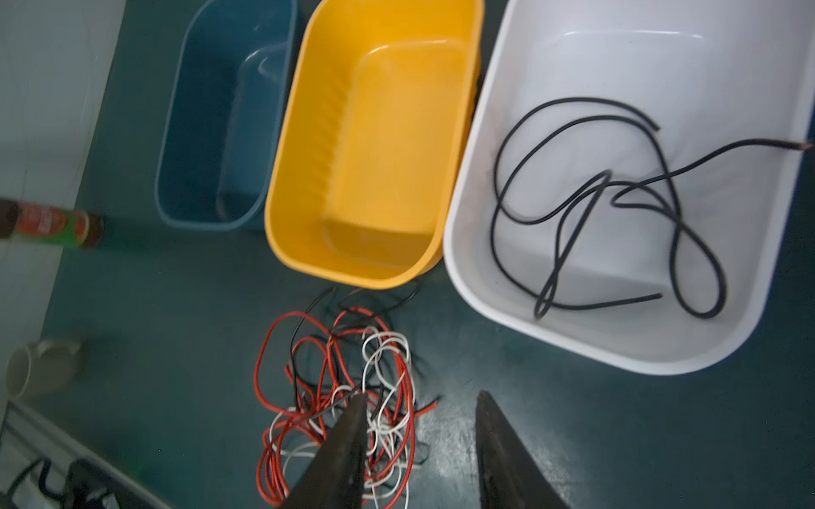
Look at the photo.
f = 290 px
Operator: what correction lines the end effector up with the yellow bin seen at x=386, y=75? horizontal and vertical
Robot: 33 mm to the left; 106 mm up
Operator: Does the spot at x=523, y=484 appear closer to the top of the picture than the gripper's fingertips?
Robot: no
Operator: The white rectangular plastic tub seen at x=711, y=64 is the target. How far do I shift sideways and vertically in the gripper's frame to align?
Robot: 214 mm to the right; 107 mm up
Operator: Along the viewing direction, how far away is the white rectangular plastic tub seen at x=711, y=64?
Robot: 207 mm
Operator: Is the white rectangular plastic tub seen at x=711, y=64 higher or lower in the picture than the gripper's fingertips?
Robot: higher
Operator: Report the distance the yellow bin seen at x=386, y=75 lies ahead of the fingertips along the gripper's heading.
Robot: 292 mm
